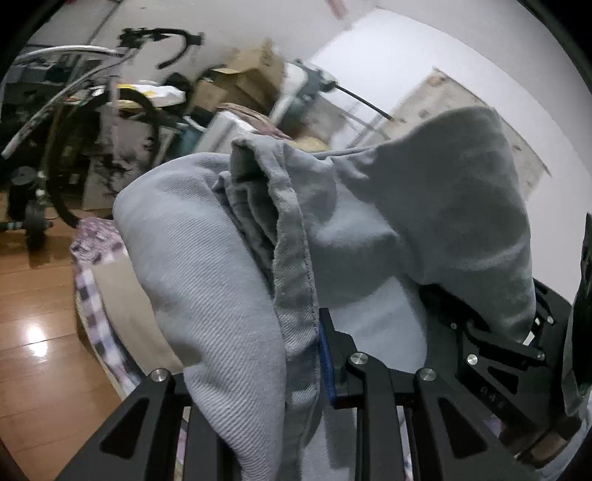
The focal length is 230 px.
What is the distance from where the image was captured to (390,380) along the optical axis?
0.060 m

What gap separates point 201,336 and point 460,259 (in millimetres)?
166

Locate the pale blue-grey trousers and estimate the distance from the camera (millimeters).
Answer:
(207, 259), 80 millimeters

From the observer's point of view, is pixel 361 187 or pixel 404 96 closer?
pixel 361 187

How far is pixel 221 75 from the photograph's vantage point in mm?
968

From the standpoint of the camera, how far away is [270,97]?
1.158 metres

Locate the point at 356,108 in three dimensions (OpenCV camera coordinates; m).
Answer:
(0.451, -1.021, 1.318)

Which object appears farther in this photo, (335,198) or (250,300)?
(335,198)

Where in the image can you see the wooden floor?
(33, 314)

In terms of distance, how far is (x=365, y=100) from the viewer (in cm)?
123.9

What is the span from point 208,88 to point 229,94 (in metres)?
0.169

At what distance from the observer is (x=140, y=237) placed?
85 millimetres

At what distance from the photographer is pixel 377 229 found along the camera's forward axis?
0.162 m

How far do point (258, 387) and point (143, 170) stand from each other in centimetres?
125.3

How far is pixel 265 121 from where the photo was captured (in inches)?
37.33

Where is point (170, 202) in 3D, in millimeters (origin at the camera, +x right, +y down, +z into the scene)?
(-54, -23, 90)

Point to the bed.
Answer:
(92, 296)

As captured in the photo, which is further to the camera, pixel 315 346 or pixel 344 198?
pixel 344 198

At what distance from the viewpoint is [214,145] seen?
95.9cm

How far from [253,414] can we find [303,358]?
4.0cm
